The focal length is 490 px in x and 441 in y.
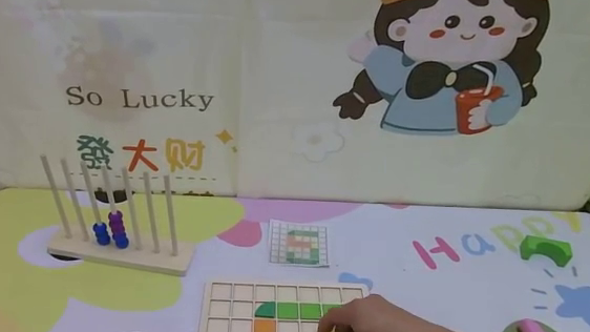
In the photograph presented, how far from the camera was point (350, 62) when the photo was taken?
0.682m

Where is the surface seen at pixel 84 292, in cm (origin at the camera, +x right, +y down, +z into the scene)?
(-28.2, 18.8, 62.1)

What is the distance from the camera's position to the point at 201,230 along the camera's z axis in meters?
0.732

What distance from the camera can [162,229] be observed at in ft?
2.146

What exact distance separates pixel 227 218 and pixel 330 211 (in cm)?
16.9

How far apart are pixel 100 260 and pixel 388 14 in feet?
1.759

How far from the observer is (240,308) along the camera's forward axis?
62.3cm

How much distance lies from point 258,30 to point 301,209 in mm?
324

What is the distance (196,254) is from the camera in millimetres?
689

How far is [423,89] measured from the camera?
708 millimetres

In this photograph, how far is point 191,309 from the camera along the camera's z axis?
2.017 feet

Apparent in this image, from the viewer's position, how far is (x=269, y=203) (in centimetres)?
80.8

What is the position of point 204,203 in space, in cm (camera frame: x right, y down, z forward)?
(-15.1, 7.0, 79.0)

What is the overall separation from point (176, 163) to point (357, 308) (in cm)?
40.2

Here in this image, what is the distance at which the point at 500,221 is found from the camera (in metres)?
0.811

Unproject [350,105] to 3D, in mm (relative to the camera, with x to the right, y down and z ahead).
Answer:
(80, -99, 725)

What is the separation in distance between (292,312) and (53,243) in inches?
14.23
